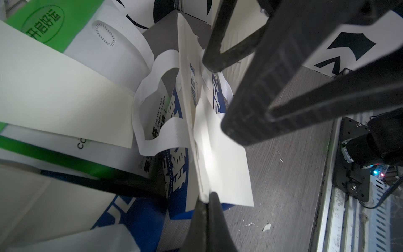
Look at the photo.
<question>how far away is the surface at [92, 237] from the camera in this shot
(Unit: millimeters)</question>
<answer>119 millimeters.</answer>
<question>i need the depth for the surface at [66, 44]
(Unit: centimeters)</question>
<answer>13.9 centimeters.</answer>
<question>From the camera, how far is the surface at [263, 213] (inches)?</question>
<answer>11.6 inches.</answer>
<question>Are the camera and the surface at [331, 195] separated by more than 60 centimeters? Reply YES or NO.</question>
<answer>NO.</answer>
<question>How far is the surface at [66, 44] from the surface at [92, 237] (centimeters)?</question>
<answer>16.9 centimeters.</answer>
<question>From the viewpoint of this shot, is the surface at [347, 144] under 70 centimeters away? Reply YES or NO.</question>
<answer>YES.</answer>
